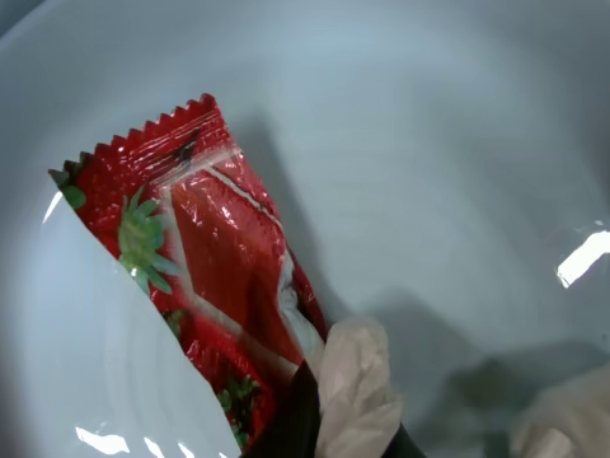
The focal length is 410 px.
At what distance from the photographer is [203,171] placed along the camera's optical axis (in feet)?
0.30

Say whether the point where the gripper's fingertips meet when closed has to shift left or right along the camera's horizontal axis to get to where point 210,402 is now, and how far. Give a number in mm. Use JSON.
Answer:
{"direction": "left", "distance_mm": 30}

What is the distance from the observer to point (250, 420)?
94mm

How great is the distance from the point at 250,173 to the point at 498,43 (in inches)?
2.47

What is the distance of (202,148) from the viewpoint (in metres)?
0.09

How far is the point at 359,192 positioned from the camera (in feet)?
0.32

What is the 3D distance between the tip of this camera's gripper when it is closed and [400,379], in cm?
1.9

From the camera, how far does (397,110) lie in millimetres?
95

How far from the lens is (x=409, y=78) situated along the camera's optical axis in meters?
0.09

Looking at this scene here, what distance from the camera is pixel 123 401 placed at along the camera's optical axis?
0.10 metres

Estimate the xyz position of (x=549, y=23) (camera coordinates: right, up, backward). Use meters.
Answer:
(0.052, 0.044, -0.083)

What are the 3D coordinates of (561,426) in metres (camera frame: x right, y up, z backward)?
(0.058, -0.045, -0.089)

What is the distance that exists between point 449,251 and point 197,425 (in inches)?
2.97

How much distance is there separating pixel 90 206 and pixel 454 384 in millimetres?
95

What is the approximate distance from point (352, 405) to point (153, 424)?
0.06 m

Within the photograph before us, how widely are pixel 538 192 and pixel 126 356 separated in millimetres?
107

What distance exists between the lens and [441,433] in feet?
0.34

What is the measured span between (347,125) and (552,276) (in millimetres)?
63

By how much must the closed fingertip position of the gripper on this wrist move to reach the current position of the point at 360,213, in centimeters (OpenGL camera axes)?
(0.6, 3.8, -0.3)

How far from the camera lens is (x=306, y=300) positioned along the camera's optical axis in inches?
3.75

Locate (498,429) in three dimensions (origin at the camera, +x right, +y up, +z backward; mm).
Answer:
(50, -51, -101)
